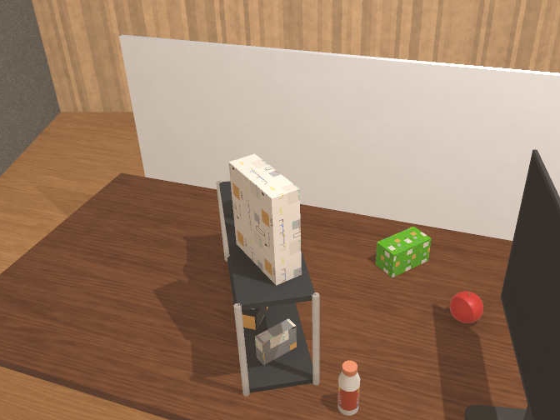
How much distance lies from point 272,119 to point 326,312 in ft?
2.43

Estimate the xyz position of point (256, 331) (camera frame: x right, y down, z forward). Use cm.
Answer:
(-5.7, 28.9, 141.6)

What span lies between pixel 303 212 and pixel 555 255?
991mm

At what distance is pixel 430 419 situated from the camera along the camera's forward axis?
1206 millimetres

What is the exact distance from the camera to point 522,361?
109.8 cm

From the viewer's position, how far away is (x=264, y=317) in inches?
57.18

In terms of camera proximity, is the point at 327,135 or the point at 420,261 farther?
the point at 327,135

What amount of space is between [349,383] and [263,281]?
0.26 metres

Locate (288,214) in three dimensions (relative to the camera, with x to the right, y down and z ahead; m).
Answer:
(0.016, 0.009, 1.113)

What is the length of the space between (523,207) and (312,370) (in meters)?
0.56

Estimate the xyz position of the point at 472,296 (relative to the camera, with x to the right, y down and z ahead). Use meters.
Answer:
(0.455, 0.204, 1.405)

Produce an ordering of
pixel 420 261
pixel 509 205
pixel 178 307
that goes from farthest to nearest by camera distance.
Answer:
pixel 509 205 > pixel 420 261 > pixel 178 307

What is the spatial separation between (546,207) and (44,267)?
51.55 inches

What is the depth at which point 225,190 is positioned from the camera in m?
1.50

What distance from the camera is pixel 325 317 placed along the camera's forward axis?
1.47m

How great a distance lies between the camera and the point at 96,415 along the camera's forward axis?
217.4cm

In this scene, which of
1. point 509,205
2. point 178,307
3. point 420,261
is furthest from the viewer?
point 509,205

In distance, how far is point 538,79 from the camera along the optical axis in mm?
1584

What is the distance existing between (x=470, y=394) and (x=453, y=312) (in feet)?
0.71

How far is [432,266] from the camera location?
63.58 inches

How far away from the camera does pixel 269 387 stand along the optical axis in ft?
4.20

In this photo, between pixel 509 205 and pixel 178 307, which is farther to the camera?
pixel 509 205
